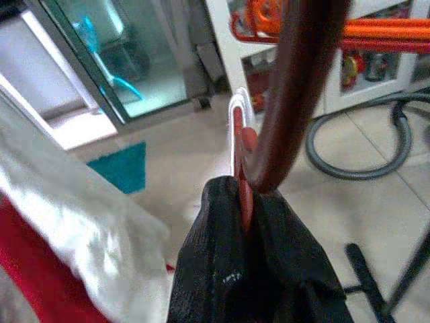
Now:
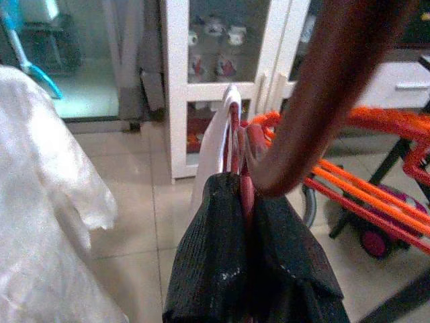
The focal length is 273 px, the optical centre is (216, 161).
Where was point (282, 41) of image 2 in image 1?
out of view
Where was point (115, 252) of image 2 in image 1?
hidden
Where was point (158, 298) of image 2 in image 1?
hidden
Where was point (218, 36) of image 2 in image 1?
out of view
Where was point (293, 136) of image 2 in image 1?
on the gripper
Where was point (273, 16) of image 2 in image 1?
out of view
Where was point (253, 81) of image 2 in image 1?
hidden
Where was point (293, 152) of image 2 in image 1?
on the gripper
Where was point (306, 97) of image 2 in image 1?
on the gripper
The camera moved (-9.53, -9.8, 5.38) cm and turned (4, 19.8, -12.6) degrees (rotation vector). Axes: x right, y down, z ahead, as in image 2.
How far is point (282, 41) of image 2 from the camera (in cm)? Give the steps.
Same point in image 1: out of view, so can't triangulate
Estimated depth ≈ 82.8 cm
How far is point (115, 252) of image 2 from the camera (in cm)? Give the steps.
Same point in image 1: hidden, so can't triangulate
Estimated depth ≈ 89.3 cm
